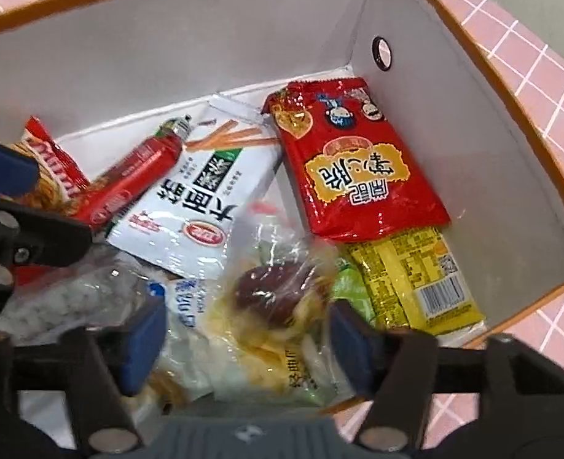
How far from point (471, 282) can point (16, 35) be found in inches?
11.26

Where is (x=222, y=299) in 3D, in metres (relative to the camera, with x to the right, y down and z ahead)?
(-0.024, 0.029, 0.186)

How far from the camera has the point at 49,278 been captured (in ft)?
0.670

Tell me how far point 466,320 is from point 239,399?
0.472 feet

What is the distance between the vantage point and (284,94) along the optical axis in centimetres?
27.8

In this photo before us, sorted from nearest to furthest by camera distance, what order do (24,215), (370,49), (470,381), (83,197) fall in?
(470,381) → (24,215) → (83,197) → (370,49)

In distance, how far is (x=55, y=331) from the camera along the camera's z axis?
7.70 inches

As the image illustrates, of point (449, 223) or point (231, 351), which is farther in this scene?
point (449, 223)

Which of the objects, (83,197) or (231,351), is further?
(83,197)

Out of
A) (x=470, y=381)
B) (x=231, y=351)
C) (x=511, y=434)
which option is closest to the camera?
(x=511, y=434)

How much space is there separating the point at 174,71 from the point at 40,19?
9.5cm

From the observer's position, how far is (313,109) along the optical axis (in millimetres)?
273

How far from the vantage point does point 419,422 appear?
0.064 metres

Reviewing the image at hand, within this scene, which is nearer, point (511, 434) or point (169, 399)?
point (511, 434)

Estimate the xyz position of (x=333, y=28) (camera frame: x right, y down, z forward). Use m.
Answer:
(0.035, -0.131, 0.282)

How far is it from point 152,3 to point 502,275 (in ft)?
0.770

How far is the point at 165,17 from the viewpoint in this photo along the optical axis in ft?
0.741

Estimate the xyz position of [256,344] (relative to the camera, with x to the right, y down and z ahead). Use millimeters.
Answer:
(-10, 46, 178)

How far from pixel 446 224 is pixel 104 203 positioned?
0.641 feet

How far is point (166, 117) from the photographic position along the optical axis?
11.60 inches

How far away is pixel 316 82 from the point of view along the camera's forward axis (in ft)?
0.966

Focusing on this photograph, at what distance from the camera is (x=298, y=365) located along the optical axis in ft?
0.580

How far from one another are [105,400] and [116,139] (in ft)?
0.813
